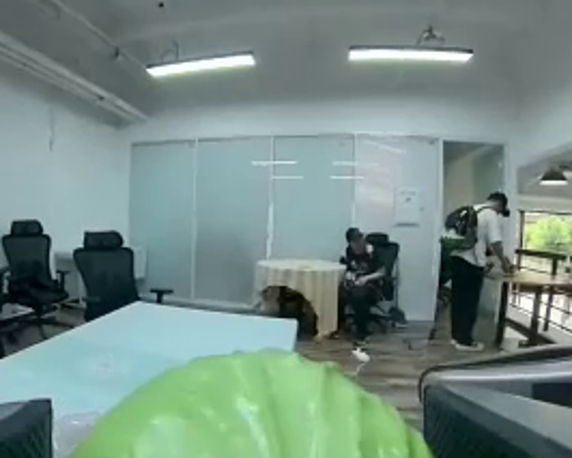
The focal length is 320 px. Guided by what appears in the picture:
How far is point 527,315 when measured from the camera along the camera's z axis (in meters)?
3.541

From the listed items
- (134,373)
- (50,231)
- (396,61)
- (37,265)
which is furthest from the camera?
(396,61)

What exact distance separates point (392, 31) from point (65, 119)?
3.895 metres

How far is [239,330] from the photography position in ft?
3.876

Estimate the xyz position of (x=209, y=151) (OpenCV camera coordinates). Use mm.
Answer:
(-972, -1016, 4086)

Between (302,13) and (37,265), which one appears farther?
(302,13)

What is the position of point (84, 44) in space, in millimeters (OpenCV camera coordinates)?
(-2230, -2180, 3035)

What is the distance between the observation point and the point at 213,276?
4.058 m

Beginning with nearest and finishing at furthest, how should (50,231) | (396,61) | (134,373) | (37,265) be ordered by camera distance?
(134,373) → (37,265) → (50,231) → (396,61)

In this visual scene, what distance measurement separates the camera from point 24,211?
2.585 m

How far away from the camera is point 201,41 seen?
11.781 ft

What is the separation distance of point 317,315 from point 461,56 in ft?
9.118

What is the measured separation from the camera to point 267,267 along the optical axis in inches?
126.35

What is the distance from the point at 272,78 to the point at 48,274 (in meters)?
3.473

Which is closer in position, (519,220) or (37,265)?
(37,265)

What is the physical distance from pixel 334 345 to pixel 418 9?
11.314 feet

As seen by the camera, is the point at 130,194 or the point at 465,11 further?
the point at 130,194

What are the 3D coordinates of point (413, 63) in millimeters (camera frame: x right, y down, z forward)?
(1663, -2098, 3882)

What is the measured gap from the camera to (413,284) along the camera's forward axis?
3864mm

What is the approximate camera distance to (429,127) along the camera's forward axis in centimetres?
389.2

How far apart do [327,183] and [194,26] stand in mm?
2372

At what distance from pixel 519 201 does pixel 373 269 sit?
7.502 feet

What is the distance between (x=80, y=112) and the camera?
331.0 cm
